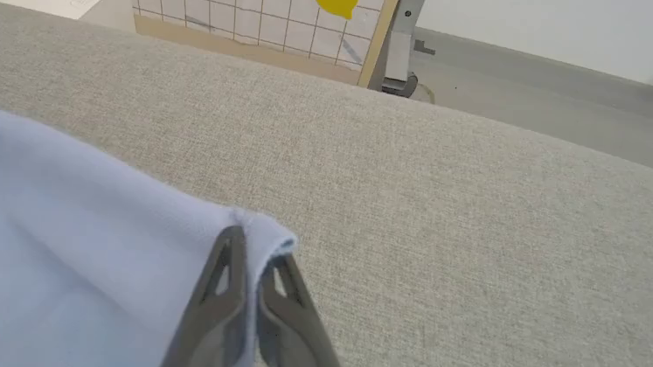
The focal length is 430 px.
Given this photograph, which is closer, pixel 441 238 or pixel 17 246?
pixel 17 246

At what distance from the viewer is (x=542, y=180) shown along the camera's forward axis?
278 mm

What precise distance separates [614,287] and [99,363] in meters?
0.236

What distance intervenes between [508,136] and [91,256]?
0.863 feet

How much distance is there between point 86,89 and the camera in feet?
0.773

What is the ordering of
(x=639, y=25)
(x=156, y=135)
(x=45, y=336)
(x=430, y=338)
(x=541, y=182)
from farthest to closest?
1. (x=639, y=25)
2. (x=541, y=182)
3. (x=156, y=135)
4. (x=430, y=338)
5. (x=45, y=336)

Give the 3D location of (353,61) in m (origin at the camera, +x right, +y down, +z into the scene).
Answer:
(0.046, -0.218, 0.811)

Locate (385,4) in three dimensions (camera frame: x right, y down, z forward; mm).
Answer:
(91, -283, 727)

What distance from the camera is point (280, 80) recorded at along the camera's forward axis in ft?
0.965

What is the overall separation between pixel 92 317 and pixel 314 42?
0.715 m

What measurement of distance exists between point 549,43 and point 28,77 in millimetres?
911

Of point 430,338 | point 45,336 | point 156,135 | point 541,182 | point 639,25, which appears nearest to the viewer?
point 45,336

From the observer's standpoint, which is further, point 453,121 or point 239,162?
point 453,121

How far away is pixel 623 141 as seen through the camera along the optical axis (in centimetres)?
98.3

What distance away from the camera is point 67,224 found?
16.0 centimetres

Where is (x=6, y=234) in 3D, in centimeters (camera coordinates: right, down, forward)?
(-13.3, 2.1, 15.7)

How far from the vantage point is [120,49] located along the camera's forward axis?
0.275m

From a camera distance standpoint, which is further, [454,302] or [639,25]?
[639,25]

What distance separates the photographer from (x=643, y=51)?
0.888 metres

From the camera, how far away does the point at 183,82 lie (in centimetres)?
26.3

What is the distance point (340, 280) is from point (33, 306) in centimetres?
12.6

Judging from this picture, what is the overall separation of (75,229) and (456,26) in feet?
2.901

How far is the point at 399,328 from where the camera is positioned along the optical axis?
0.185 m
